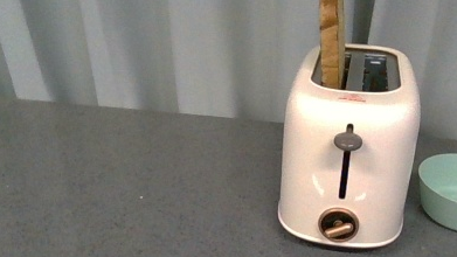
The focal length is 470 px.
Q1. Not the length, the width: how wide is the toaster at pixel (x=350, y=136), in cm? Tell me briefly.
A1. Roughly 12.1 cm.

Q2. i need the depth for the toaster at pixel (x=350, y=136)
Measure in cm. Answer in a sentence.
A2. The toaster at pixel (x=350, y=136) sits about 38.8 cm away.

